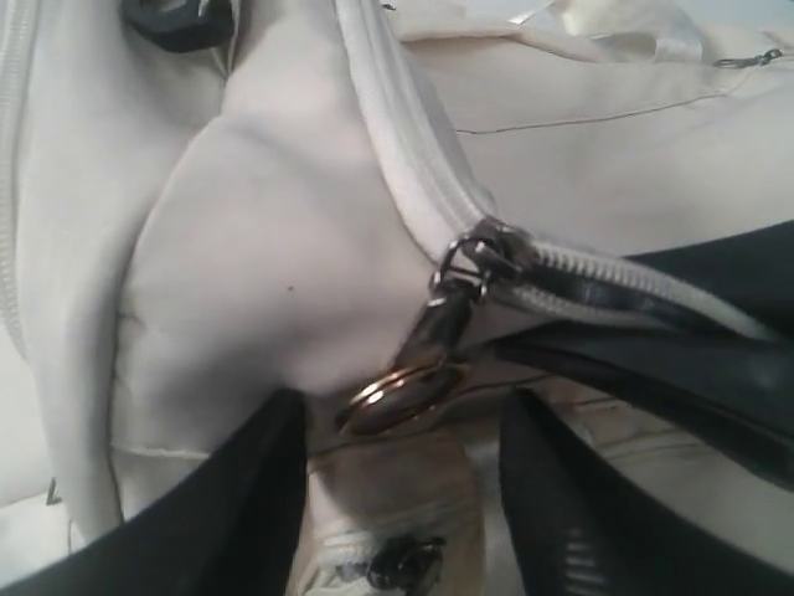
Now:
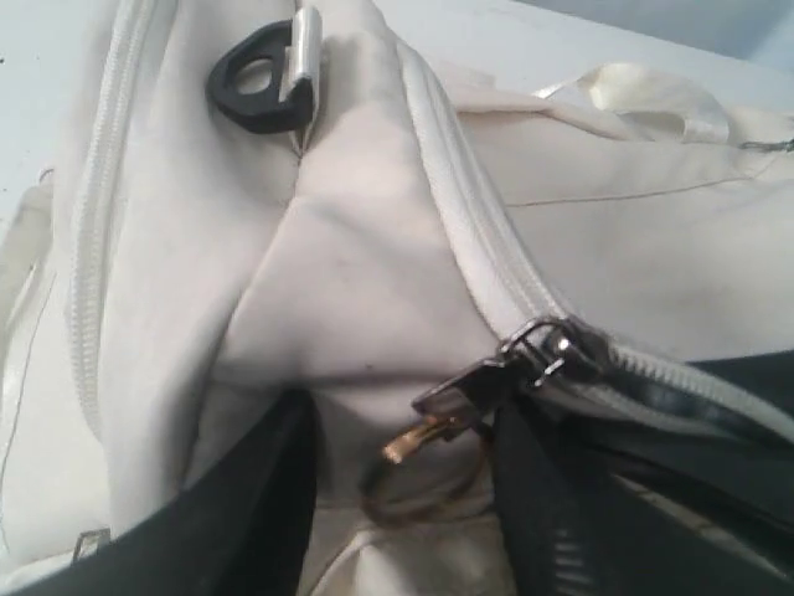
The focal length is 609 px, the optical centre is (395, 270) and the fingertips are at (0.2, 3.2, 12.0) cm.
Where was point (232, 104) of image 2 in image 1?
[145, 21]
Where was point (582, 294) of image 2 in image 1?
[545, 215]
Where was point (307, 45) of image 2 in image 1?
out of view
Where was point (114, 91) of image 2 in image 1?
[18, 14]
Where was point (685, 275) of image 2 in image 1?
[657, 194]
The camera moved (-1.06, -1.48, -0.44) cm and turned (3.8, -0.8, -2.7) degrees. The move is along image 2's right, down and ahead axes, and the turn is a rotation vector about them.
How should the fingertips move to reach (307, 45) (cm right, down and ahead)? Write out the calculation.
Match in image 1: out of view, so can't triangulate
Depth by eye: about 15.4 cm
Right of the camera = (x - centre x) * depth / focal length = (307 - 395) * 15.4 / 609 = -2.2 cm
Down from the camera = (y - centre y) * depth / focal length = (45 - 270) * 15.4 / 609 = -5.7 cm
From the fingertips = (right, down, depth) - fingertips = (-2.2, -5.7, 15.4) - (0.2, 3.2, 12.0) = (-2.4, -8.9, 3.4) cm
If I closed now, would that point be between the fingertips? no
